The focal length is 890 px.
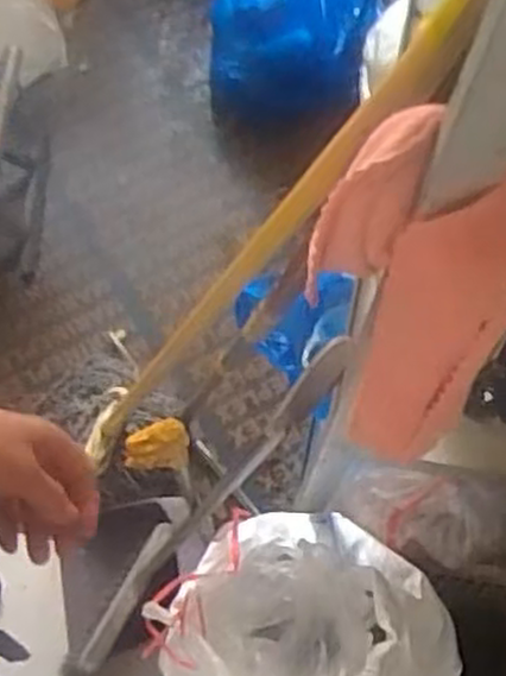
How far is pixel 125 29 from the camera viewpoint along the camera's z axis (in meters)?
1.861

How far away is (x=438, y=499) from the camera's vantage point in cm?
107.8

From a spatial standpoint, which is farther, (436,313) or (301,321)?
(301,321)

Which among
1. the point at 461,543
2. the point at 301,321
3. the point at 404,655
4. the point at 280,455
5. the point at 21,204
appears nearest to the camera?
the point at 404,655

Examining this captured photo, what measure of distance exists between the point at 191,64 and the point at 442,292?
1.366 meters

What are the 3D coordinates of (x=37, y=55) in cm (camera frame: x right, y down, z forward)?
(-40.2, -52.7, 167.3)

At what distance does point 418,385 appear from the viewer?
60.8 centimetres

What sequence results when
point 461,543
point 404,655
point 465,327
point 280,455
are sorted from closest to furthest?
point 465,327
point 404,655
point 461,543
point 280,455

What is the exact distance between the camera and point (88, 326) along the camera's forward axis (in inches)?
62.24

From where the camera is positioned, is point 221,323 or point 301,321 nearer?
point 301,321

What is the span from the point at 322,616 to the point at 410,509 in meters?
0.288

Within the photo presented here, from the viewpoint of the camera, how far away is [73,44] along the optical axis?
73.17 inches

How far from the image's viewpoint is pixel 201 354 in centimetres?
158.2

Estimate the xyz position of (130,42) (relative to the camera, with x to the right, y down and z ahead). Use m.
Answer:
(-0.254, -0.610, 1.855)

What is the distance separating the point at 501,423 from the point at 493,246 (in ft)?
1.524

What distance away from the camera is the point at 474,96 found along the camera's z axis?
1.353ft

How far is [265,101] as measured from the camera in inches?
67.21

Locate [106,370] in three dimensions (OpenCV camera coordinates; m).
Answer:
(-0.250, 0.055, 1.513)

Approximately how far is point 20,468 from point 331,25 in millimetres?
1273

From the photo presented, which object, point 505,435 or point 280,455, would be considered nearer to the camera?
point 505,435

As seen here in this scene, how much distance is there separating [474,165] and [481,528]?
749 mm

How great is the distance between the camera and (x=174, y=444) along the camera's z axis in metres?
0.830

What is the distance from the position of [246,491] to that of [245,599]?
0.607 meters
